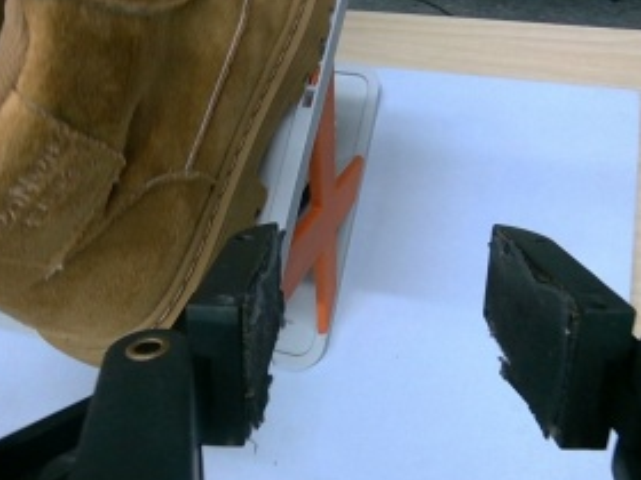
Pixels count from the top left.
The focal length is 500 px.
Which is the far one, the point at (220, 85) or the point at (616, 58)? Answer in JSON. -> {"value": "point at (616, 58)"}
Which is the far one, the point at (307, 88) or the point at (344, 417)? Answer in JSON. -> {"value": "point at (344, 417)"}
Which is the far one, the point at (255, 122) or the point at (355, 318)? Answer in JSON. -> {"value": "point at (355, 318)"}
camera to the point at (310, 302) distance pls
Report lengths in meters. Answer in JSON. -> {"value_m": 0.392}
